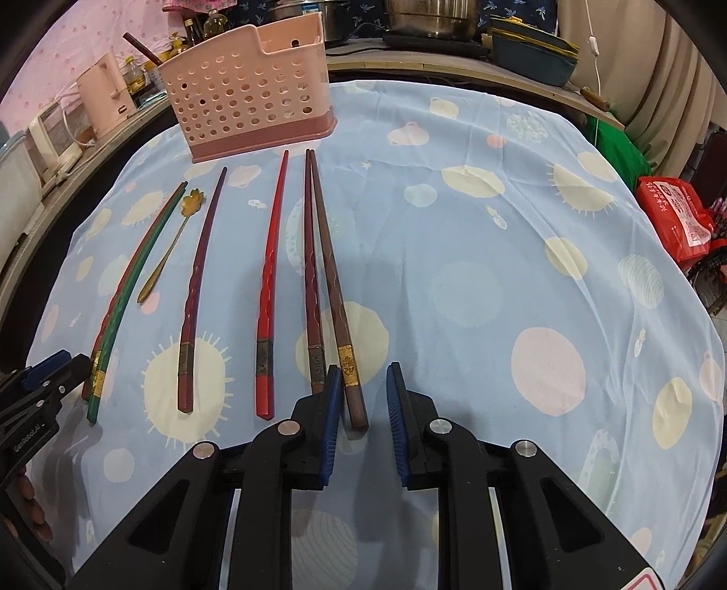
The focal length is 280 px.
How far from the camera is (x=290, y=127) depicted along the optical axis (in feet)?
0.79

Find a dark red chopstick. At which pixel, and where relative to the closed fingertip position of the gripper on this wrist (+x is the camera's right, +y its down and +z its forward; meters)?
(311, 282), offset (-0.031, -0.049, 0.026)

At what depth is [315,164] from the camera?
0.22 meters

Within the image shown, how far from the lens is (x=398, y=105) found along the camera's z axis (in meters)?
0.26

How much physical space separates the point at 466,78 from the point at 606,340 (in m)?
0.58

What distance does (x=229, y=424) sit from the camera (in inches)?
4.62

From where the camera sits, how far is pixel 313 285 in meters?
0.15

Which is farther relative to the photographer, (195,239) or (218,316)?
(195,239)

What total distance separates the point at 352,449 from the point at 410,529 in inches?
1.75

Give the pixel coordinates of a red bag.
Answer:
[677,218]

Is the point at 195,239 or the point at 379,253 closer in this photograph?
the point at 379,253

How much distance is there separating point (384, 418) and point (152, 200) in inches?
12.64

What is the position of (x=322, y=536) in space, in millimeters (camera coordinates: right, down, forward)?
(-18, 97, 88)

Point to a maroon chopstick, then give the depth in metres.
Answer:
[195,284], 0.160 metres

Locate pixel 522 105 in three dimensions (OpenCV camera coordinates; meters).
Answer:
(0.197, -0.251, 0.246)

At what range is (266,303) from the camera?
0.15 meters

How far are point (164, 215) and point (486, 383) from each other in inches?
11.63

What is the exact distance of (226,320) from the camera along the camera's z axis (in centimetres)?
14.7

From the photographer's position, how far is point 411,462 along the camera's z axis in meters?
0.06

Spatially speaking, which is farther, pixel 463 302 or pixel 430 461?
pixel 463 302
